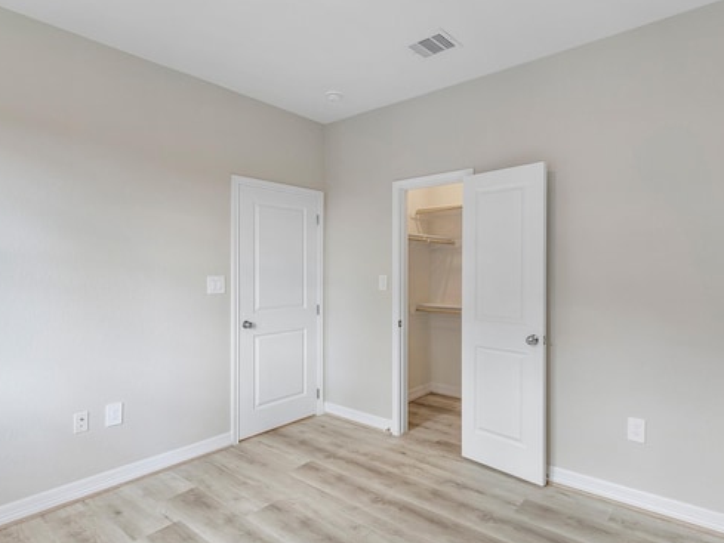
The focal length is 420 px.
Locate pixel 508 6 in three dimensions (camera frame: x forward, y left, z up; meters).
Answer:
(2.19, -0.78, 1.40)

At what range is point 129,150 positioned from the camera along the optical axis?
2793mm

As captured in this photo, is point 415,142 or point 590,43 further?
point 415,142

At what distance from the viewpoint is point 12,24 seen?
2.37m

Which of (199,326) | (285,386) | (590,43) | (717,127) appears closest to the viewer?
(717,127)

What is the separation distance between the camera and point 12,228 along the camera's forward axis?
2.36 m

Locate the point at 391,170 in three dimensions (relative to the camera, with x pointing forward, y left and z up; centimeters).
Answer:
(354, -26, 85)

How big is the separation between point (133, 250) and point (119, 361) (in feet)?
2.34

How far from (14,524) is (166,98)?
8.74 ft

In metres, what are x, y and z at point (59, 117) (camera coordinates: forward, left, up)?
(2.52, 1.74, 0.89)

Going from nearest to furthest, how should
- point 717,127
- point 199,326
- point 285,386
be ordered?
point 717,127, point 199,326, point 285,386

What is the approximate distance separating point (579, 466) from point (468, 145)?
2267 mm

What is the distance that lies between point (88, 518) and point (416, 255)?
11.3ft

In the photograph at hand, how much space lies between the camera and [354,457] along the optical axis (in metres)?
3.05

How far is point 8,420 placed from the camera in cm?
234

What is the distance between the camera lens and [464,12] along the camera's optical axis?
225 centimetres

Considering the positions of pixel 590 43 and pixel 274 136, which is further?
pixel 274 136

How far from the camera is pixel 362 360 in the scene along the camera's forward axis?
12.3ft

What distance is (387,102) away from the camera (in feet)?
11.5

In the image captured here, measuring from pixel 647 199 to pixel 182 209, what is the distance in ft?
9.73

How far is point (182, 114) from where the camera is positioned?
305 centimetres

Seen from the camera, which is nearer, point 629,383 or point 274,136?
point 629,383

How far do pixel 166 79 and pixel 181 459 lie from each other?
2.66 meters
